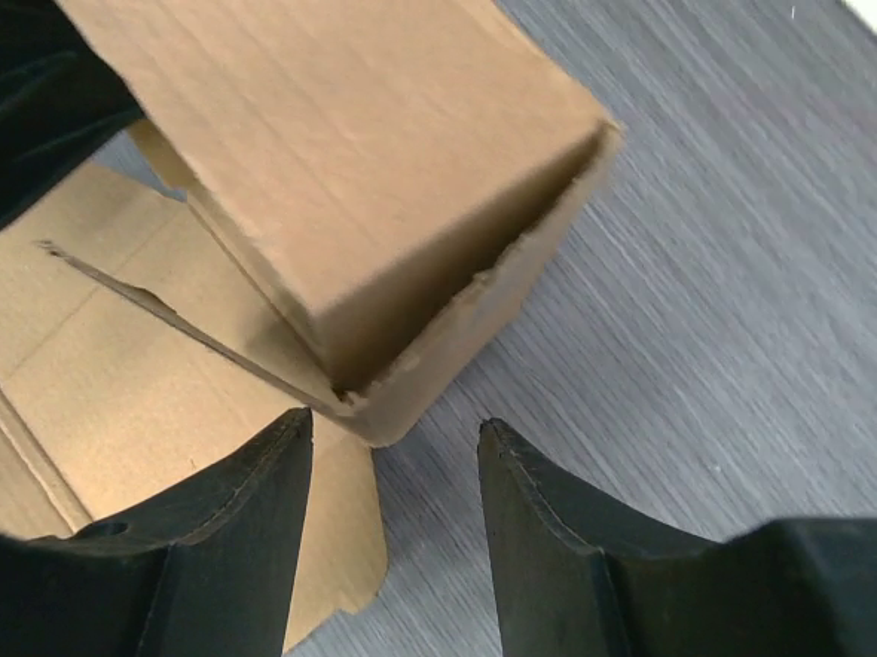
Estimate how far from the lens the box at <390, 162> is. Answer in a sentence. I'd estimate 0.090m.
